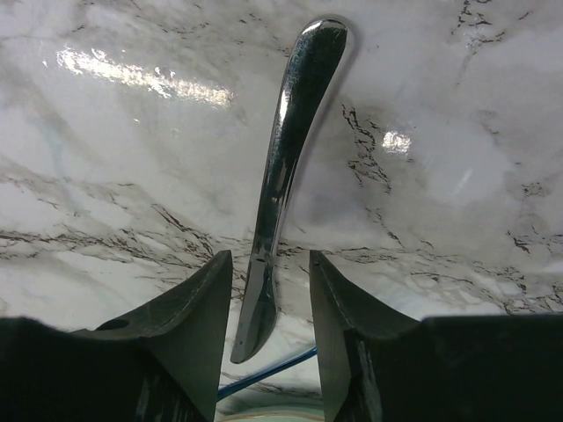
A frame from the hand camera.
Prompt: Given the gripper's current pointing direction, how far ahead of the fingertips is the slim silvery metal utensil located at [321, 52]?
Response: 3.2 cm

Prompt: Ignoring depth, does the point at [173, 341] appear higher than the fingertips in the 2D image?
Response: No

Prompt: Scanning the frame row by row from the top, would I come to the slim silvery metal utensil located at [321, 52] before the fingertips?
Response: Yes

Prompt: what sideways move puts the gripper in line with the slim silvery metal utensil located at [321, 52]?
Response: Right 1.9 cm

